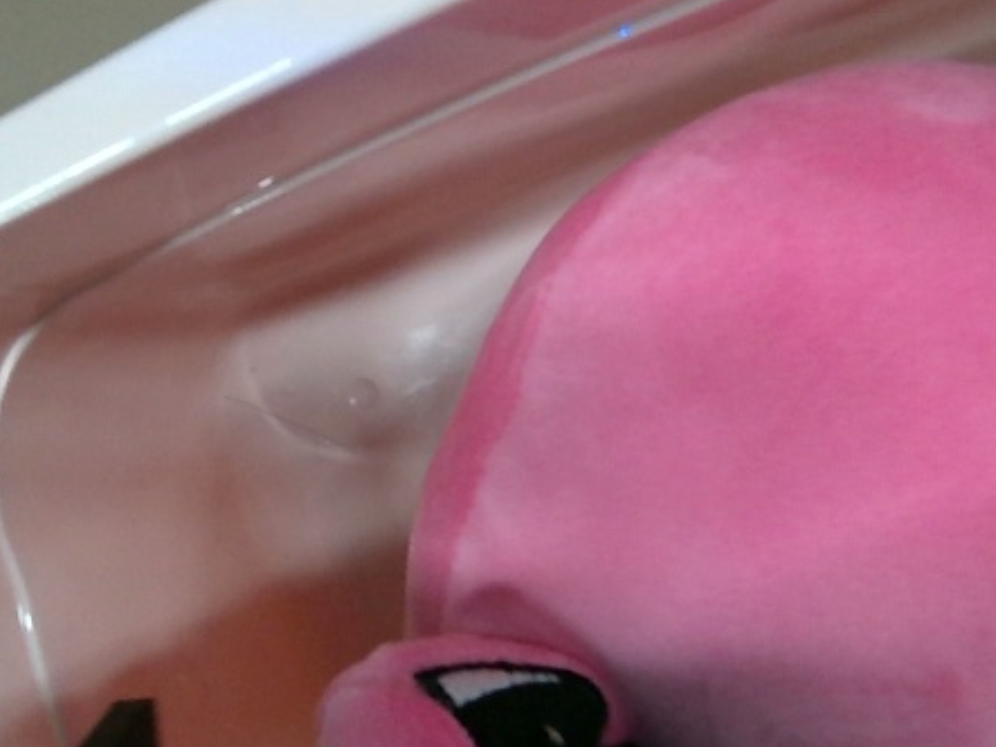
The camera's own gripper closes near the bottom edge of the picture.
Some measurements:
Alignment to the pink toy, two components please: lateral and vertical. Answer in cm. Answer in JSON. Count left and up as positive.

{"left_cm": -6.1, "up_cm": 5.5}

